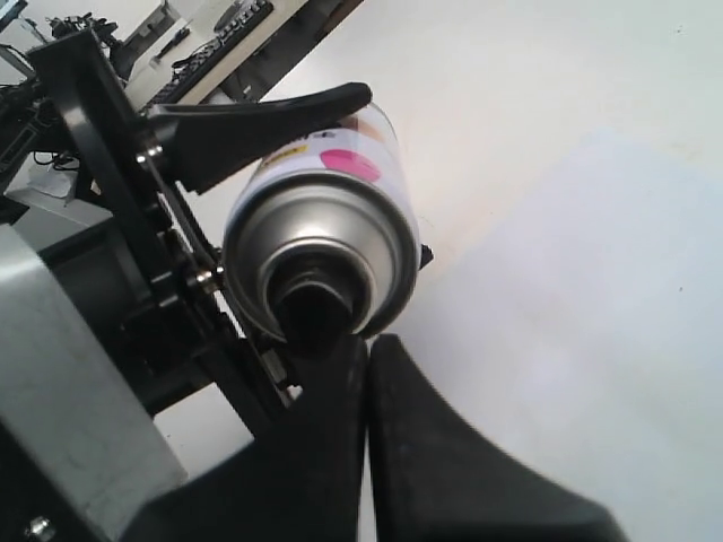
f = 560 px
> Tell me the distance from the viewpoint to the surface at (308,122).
Maybe 7.6 in.
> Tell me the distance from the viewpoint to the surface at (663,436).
Maybe 8.5 in.
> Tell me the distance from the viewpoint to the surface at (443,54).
Maybe 20.5 in.
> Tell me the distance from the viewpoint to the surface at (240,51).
Maybe 55.6 in.
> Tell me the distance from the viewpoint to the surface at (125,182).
Maybe 6.9 in.
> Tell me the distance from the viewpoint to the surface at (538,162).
Maybe 13.9 in.
